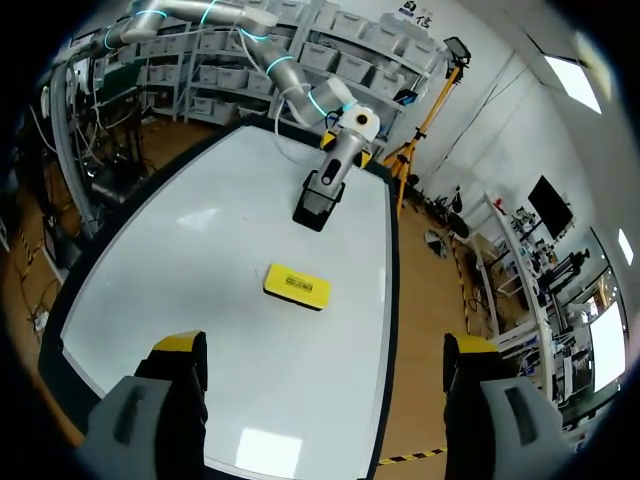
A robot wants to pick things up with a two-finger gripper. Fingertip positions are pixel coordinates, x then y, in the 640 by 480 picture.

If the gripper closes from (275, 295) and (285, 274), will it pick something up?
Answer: No

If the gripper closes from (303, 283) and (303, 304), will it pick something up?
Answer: No

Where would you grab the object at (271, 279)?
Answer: [[269, 305], [289, 266]]

